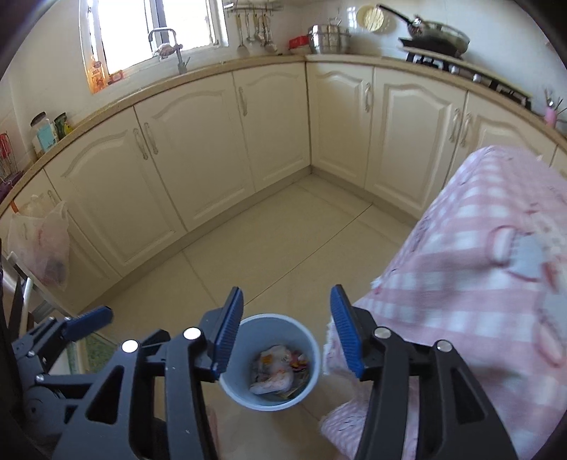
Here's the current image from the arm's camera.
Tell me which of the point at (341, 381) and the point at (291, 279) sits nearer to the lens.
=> The point at (341, 381)
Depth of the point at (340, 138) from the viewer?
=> 104.9 cm
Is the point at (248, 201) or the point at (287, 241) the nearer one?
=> The point at (287, 241)
